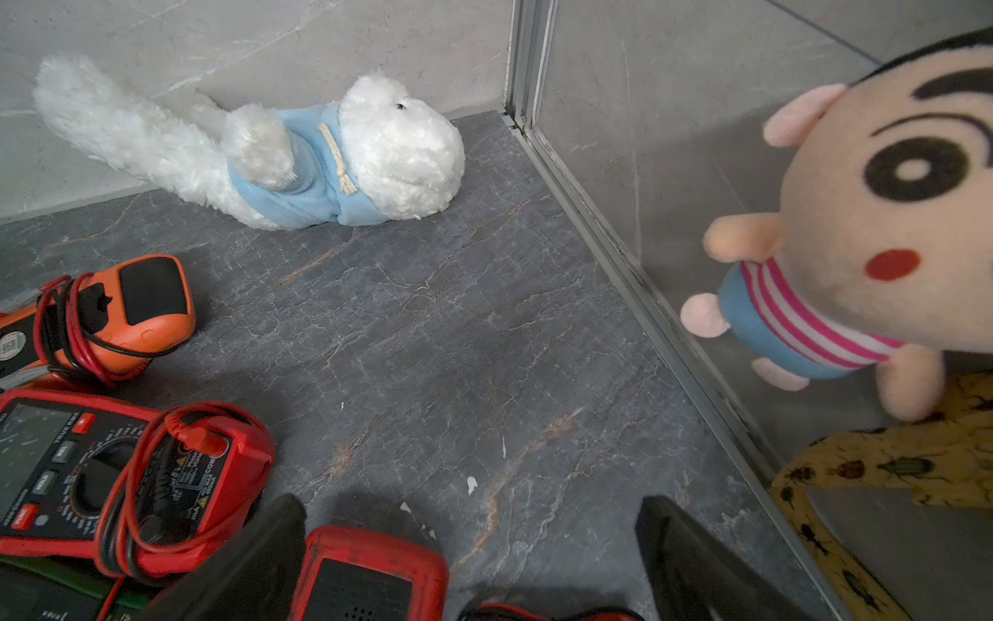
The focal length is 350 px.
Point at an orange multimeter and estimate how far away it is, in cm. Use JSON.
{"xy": [108, 320], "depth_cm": 24.8}
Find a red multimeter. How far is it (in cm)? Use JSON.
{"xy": [74, 441], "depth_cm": 20.4}
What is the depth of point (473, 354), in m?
0.29
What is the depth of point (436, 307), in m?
0.31
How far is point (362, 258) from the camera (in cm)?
33.6
